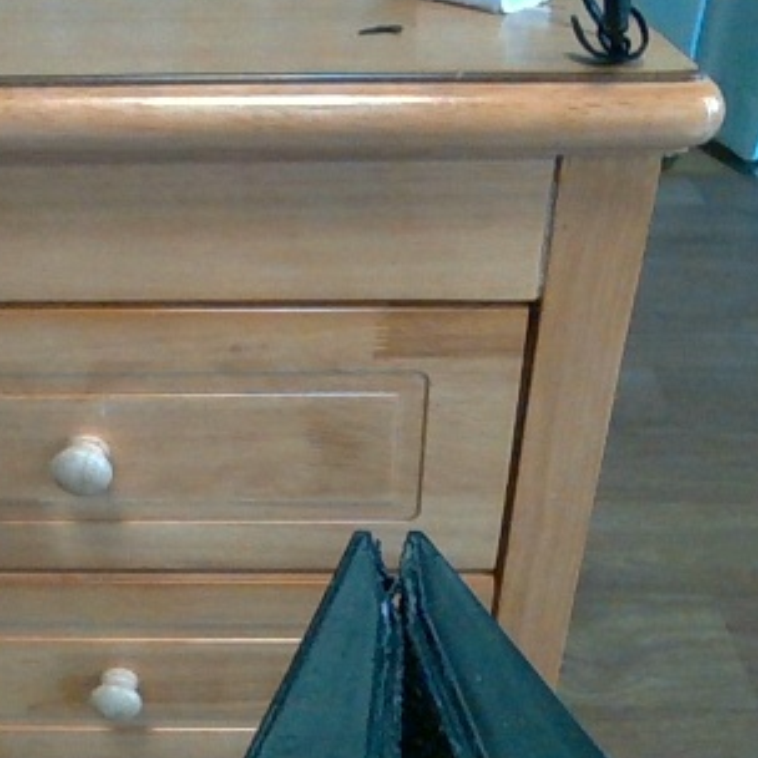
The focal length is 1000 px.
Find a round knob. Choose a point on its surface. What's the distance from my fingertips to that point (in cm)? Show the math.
Where the fingertips would meet: pixel (361, 556), depth: about 10.0 cm
Round knob: pixel (86, 470), depth: about 41.7 cm
Ahead = object depth - fingertip depth = 41.7 - 10.0 = 31.7 cm
Right of the fingertips: about -9.1 cm
Down from the fingertips: about 3.5 cm
Straight-line distance = sqrt(ahead^2 + right^2 + down^2) = sqrt(31.7^2 + (-9.1)^2 + 3.5^2) = 33.2 cm
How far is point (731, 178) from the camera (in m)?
1.484
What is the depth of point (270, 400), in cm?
41.6
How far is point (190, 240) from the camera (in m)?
0.377
